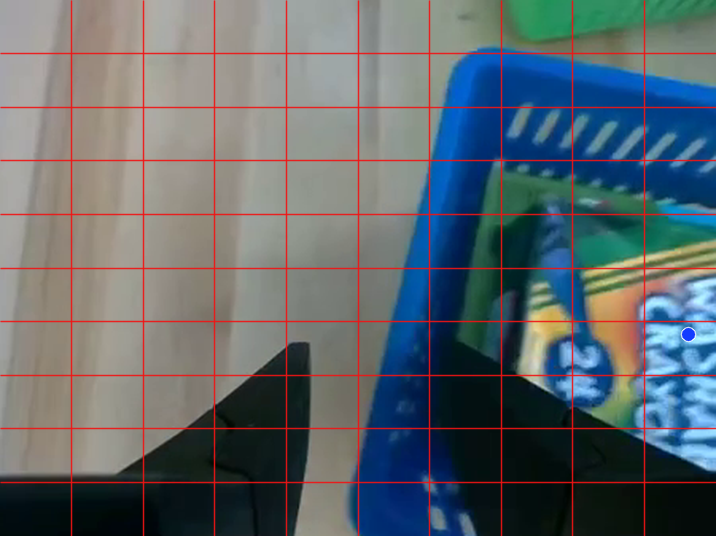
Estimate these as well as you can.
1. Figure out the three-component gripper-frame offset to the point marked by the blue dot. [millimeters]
66 mm to the right; 6 mm up; 4 mm forward.
